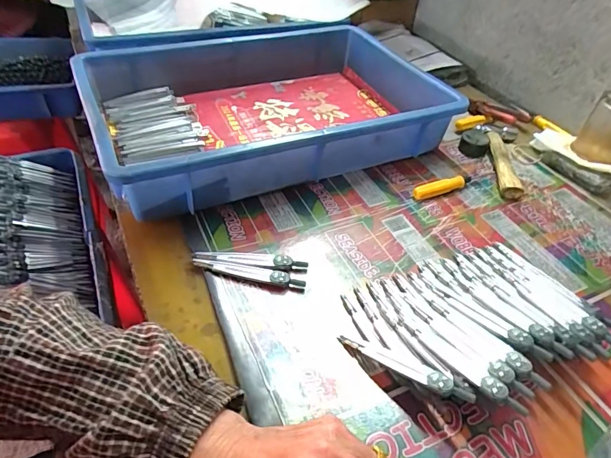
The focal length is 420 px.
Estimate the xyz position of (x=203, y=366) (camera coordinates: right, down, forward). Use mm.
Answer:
(-70, 95, 291)

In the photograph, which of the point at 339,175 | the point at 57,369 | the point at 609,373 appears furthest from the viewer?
the point at 339,175

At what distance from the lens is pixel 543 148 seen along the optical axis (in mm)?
583

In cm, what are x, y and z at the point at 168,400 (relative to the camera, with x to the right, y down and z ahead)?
(-8.4, 10.5, 25.8)

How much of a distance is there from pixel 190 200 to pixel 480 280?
0.969ft

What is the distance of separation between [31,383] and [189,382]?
0.09 meters

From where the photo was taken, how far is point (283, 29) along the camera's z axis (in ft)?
2.16

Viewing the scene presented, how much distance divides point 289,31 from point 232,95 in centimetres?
13.2

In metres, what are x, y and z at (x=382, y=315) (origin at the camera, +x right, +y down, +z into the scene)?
(0.067, 0.075, 0.369)

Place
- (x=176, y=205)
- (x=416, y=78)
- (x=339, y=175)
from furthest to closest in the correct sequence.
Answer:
(x=416, y=78) → (x=339, y=175) → (x=176, y=205)

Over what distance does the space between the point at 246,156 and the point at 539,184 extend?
15.02 inches

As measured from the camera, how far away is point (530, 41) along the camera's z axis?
63.6cm

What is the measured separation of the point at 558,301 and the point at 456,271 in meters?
0.09

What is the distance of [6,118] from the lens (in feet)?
2.72

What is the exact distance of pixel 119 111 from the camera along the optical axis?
0.58 meters

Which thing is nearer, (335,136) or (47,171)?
(335,136)

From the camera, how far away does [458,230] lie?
0.47 meters

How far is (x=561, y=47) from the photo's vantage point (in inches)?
23.41

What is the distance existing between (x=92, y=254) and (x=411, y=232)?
39.2cm

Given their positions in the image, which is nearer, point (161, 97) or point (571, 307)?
point (571, 307)

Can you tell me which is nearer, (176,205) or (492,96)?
(176,205)

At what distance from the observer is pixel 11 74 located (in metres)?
0.91

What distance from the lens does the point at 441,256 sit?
436 millimetres
